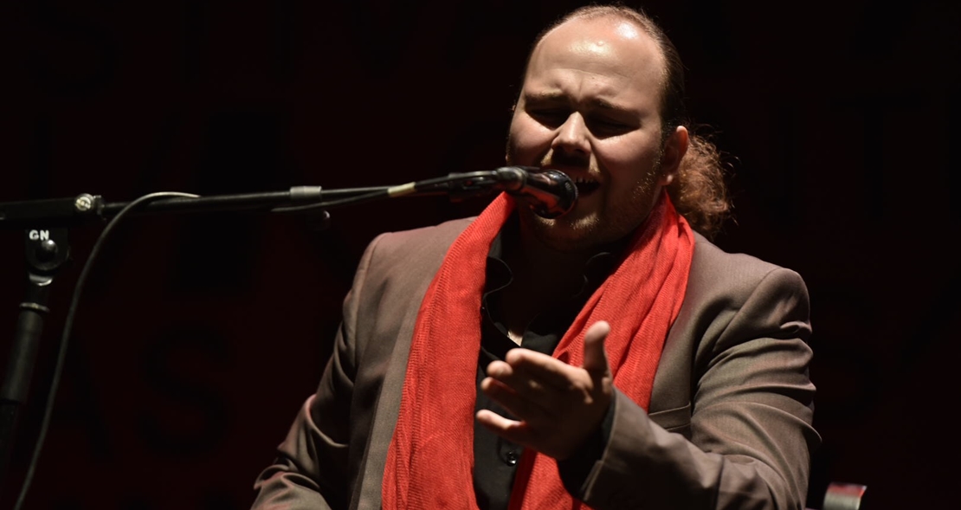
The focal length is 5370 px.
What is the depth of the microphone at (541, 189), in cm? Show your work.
Edge pixels: (496, 186), (577, 195)
Actual size parallel to the image plane ≈ 7.5 cm
Apparent size = sqrt((577 - 496)^2 + (195 - 186)^2) = 81 px
Distance = focal length * actual size / apparent size = 5370 * 7.5 / 81 = 497.2 cm
